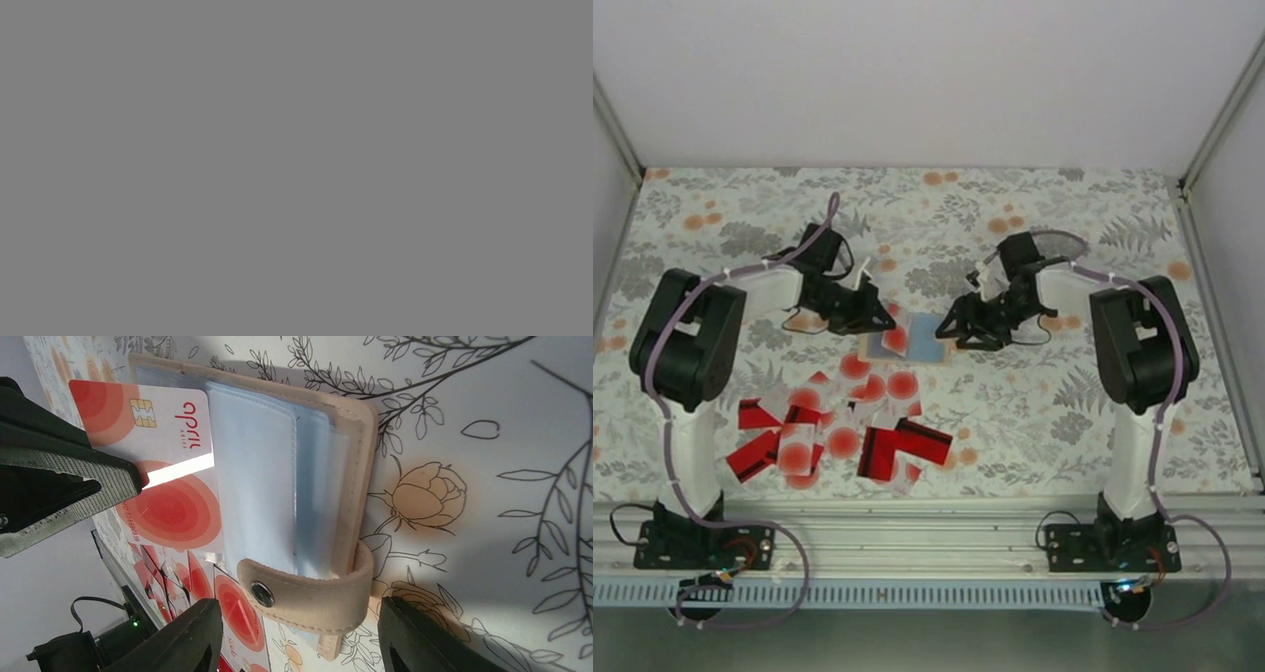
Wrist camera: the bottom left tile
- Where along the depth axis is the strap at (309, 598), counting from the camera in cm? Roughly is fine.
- About 8 cm from the camera.
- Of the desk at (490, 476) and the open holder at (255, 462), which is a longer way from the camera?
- That would be the open holder.
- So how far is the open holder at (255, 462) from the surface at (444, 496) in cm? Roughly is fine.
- I'd say 6 cm.
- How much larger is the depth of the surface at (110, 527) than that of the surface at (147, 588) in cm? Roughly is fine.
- By about 8 cm.
